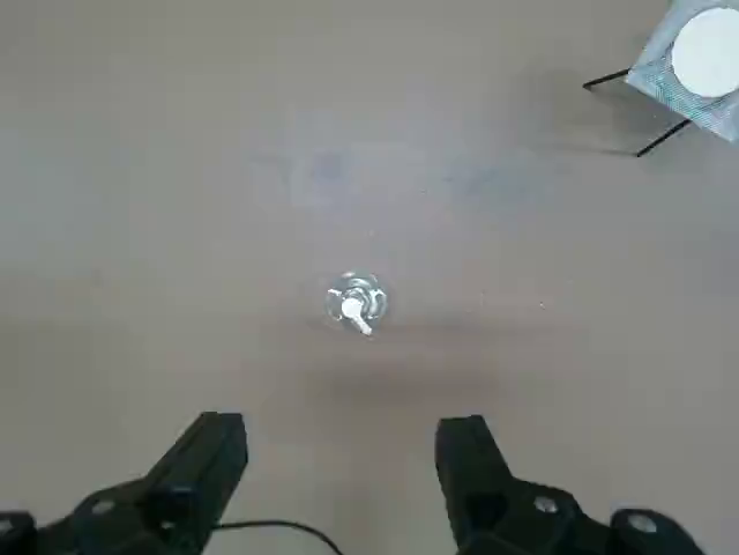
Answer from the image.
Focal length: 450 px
Input: Locate the alcohol lamp and estimate the distance from the camera (cm).
Output: column 356, row 303, 51.4 centimetres
Input: At which pixel can you see the tripod, and how far away, in cm?
Output: column 693, row 64, 44.4 centimetres
Input: distance camera the point at column 564, row 232
Output: about 59.4 centimetres
